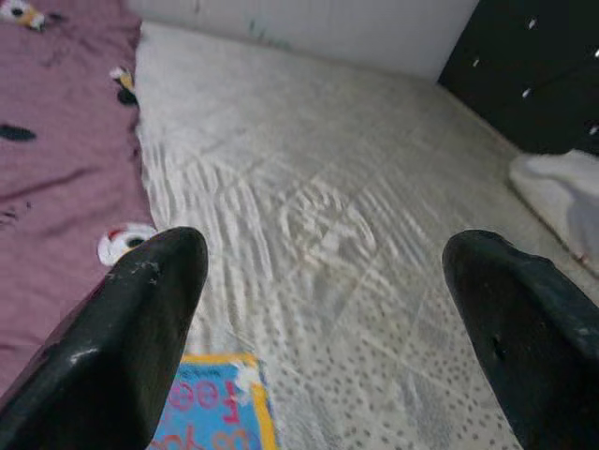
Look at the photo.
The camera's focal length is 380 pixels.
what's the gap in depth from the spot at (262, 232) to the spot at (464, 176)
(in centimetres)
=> roughly 40 centimeters
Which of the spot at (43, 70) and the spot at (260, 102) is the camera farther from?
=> the spot at (260, 102)
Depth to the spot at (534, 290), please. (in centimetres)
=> roughly 7 centimeters
